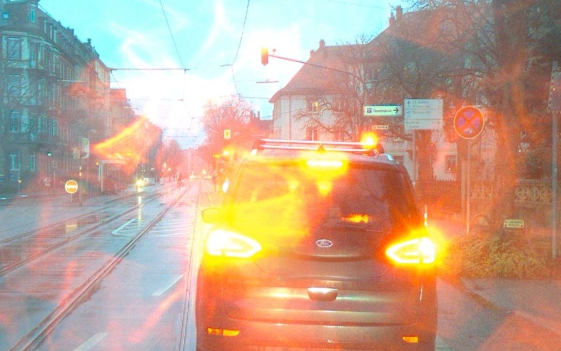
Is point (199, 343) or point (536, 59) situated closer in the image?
point (199, 343)

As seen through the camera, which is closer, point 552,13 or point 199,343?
point 199,343

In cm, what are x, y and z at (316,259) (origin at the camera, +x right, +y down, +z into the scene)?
(24, 56, 664)

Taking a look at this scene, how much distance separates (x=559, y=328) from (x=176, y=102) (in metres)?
39.3

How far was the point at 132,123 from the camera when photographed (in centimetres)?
4850

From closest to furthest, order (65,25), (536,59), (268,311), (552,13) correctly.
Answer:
(268,311), (536,59), (552,13), (65,25)

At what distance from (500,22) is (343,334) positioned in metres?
10.8

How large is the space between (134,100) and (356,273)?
43063 millimetres

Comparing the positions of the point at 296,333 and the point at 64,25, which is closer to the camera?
the point at 296,333

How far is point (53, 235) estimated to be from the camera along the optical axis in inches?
1883

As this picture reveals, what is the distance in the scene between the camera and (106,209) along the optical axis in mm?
48561

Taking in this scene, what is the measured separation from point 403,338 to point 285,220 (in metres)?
1.13

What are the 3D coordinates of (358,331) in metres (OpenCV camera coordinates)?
(0.54, 1.03, 6.64)

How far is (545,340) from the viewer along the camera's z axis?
9.93 m

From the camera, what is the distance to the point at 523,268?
611 inches

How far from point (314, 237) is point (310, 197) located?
0.89 ft

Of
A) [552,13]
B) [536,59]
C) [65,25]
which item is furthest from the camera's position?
[65,25]

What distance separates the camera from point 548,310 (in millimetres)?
12262

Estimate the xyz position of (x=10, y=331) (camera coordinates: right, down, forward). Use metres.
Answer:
(-2.73, 1.50, 9.70)

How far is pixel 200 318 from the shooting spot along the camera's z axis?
6.74 metres

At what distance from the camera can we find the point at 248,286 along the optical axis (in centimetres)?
671

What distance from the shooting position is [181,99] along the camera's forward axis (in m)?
49.0

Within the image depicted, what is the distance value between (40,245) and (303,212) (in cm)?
4280
